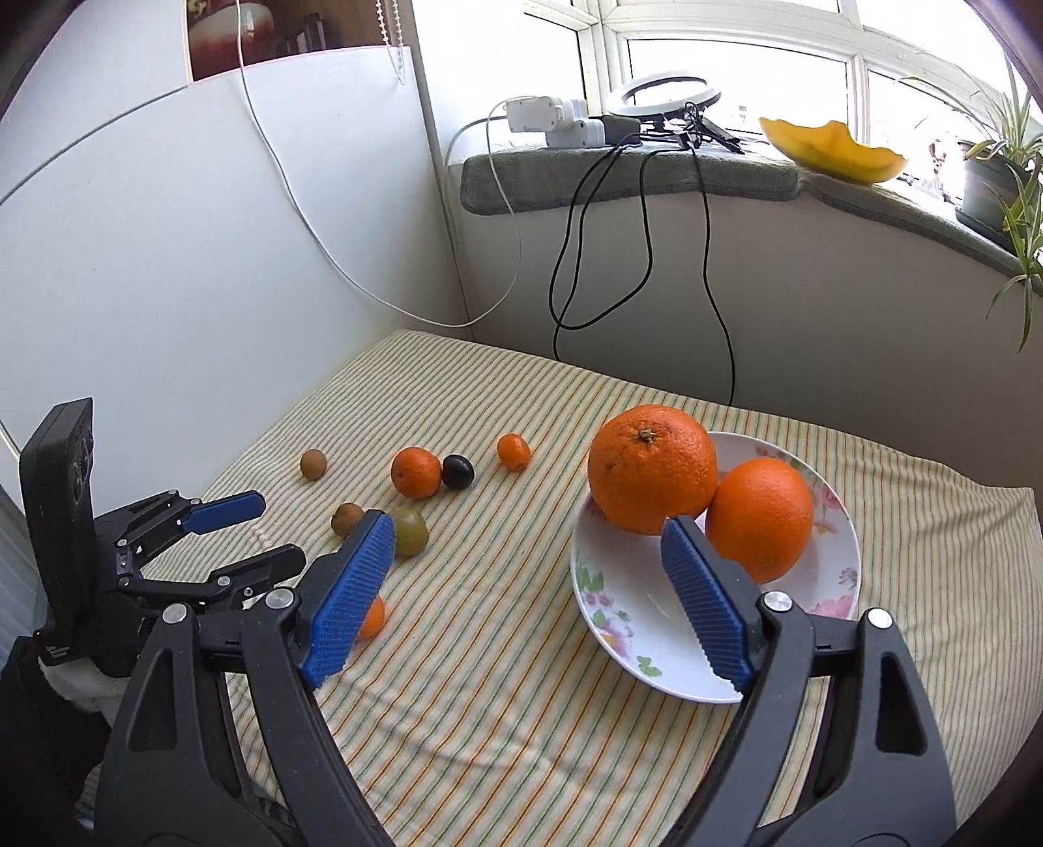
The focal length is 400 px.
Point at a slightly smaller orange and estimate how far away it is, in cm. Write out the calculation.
Pixel: (414, 468)
Opposite edges: (391, 471), (441, 474)
Size in pixels = sqrt((441 - 391)^2 + (474 - 471)^2) = 50 px
Physical size ≈ 3.8 cm
Distance from the camera = focal length * physical size / size in pixels = 400 * 3.8 / 50 = 30.4 cm
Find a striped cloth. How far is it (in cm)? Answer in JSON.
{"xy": [483, 722], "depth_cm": 16.5}
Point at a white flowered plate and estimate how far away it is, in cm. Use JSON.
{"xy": [628, 601], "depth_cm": 19.8}
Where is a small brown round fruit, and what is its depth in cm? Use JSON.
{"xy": [313, 462], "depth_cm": 31.9}
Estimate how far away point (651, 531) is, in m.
0.198
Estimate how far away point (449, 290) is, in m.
0.599
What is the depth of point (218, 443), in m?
0.339
